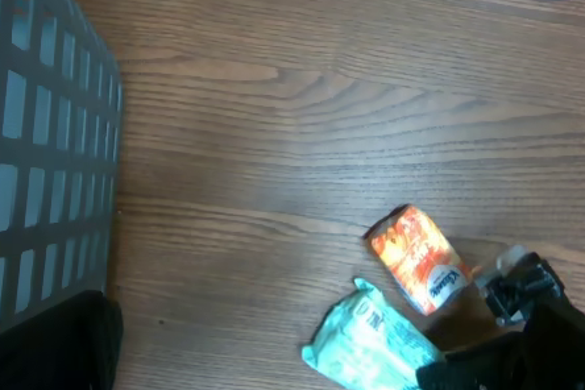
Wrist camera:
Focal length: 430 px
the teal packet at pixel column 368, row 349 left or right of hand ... right
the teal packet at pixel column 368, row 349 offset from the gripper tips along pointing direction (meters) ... 0.17
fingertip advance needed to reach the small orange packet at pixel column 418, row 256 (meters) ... 0.20
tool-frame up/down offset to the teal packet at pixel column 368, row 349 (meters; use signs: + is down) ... +0.20
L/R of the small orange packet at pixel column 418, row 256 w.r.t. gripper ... right
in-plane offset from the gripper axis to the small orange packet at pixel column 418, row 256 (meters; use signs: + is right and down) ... [+0.08, +0.14]
